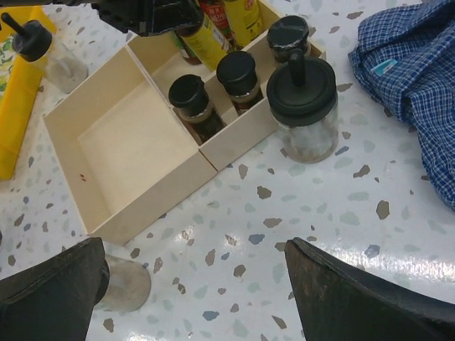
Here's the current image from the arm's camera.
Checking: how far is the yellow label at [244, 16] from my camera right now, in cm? roughly 38.5 centimetres
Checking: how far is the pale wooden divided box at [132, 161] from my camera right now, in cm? roughly 49.4 centimetres
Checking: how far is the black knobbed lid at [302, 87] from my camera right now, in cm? roughly 29.8 centimetres
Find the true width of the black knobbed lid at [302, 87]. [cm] roughly 6.4 centimetres
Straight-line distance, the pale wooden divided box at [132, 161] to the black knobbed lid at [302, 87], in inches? roughly 10.9 inches
